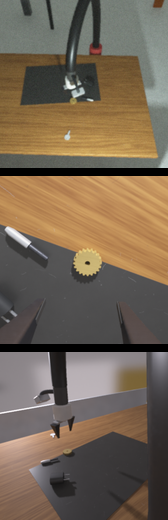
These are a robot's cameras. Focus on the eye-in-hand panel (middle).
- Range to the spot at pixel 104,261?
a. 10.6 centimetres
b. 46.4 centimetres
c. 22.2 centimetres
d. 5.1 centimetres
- c
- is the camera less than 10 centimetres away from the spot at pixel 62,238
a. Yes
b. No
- b
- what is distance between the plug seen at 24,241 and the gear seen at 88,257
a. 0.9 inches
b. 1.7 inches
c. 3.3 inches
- c
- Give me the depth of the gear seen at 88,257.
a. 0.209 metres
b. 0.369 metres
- a
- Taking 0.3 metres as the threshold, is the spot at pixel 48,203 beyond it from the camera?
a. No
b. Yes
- a
